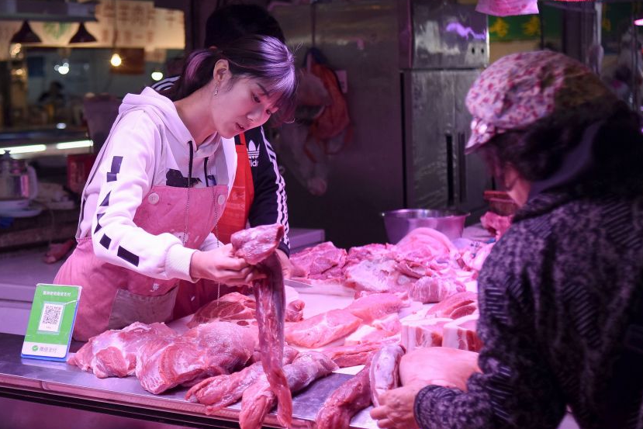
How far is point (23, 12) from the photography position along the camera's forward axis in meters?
10.0

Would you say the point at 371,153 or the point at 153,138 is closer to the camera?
the point at 153,138

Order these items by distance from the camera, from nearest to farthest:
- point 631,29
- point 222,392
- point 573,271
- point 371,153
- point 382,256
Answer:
point 573,271 < point 222,392 < point 382,256 < point 371,153 < point 631,29

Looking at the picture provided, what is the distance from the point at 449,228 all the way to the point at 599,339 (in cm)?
338

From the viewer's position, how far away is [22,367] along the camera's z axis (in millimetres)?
2745

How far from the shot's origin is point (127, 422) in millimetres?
2603

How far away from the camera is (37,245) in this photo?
5917 mm

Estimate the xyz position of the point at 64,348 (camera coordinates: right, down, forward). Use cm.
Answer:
(-81, 42, 279)

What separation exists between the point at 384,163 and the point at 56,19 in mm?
5701

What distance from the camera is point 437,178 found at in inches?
291

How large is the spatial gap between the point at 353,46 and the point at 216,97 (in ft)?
14.3

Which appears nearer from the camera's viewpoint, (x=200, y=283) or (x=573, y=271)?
(x=573, y=271)

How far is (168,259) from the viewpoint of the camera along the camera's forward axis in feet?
8.09

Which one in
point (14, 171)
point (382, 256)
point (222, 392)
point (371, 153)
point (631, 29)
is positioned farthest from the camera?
point (631, 29)

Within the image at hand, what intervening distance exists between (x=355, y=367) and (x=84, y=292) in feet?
3.25

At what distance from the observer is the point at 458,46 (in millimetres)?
7622

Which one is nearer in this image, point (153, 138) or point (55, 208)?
point (153, 138)

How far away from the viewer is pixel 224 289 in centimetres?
365

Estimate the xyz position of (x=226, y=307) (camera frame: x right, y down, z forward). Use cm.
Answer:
(-35, 34, 330)

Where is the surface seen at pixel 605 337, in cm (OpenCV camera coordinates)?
(51, 22, 162)

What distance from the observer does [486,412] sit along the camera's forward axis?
175 centimetres

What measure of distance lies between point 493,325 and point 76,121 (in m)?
17.0

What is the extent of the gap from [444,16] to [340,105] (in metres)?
1.16
